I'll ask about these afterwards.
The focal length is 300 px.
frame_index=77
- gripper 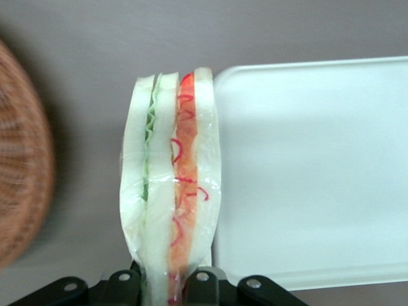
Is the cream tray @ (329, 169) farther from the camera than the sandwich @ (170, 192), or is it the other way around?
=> The cream tray.
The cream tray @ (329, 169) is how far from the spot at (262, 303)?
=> 27.2 centimeters.
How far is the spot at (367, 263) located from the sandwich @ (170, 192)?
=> 34.7 centimeters.
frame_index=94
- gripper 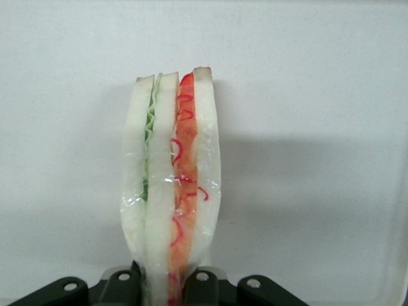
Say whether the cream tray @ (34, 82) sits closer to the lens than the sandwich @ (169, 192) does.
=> No.
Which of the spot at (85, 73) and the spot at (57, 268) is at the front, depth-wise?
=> The spot at (85, 73).
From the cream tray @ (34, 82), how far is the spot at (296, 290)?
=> 26.7 centimeters.
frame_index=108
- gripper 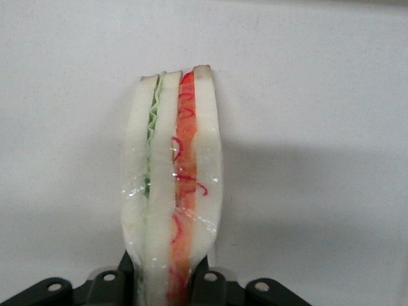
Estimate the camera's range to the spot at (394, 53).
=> 19.7 centimeters.
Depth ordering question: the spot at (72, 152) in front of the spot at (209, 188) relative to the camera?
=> No.
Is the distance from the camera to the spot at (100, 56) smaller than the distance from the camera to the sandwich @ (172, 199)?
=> No.
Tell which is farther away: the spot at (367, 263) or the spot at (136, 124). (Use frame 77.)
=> The spot at (367, 263).
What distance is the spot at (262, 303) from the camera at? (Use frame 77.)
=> 9.9 centimeters.
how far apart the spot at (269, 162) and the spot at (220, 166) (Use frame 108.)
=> 8.1 centimeters.
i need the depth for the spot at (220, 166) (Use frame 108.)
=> 13.8 centimeters.
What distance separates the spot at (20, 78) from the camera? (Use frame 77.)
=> 23.7 centimeters.
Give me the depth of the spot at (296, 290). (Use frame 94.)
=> 25.9 centimeters.
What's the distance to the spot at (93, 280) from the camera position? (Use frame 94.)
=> 25.0 centimeters.
